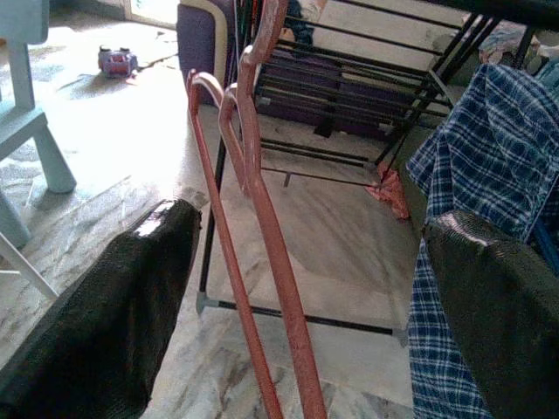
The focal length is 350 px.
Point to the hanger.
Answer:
(252,175)

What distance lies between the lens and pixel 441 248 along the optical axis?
0.299 ft

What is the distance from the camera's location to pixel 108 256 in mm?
68

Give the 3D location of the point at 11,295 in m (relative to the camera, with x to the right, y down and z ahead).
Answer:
(-0.621, 0.199, 0.810)

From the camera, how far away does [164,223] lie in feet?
0.27

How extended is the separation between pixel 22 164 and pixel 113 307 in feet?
4.32

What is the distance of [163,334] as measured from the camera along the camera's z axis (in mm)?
80

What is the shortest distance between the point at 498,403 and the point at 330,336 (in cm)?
86.2

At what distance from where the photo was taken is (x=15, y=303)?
0.80m

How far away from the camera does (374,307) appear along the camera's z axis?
0.97m

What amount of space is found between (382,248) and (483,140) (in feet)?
2.74

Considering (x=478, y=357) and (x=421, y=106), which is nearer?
(x=478, y=357)

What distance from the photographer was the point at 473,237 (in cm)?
7.9

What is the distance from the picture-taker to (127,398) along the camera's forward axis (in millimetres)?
65

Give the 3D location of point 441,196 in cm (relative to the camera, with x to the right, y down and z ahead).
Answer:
(16.5, -1.2, 36.3)

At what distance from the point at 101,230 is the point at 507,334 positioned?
1067 millimetres

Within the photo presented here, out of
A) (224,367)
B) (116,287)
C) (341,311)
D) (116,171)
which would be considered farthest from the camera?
(116,171)
